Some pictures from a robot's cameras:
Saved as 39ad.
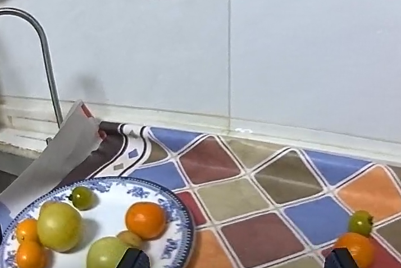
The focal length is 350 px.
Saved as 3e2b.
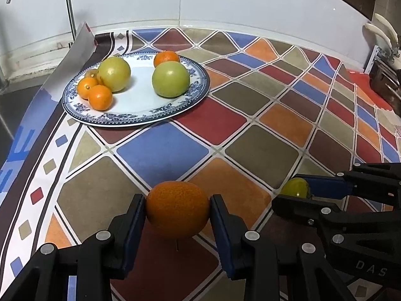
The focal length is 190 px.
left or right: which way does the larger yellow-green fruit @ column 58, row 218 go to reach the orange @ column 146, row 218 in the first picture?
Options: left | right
right
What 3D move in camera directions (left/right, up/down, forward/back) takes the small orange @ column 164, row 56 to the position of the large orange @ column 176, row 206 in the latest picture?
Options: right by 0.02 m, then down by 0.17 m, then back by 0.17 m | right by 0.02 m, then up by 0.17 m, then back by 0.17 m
right by 0.02 m, then down by 0.17 m, then back by 0.17 m
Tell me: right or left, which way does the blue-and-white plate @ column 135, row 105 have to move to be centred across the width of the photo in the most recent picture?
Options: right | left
right
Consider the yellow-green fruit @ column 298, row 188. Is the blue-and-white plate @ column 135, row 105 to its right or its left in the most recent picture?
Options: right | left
left
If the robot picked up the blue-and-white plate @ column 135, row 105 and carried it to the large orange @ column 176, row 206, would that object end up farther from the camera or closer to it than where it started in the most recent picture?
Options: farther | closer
closer
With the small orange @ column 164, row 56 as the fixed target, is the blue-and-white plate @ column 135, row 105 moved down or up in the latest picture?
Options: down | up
up
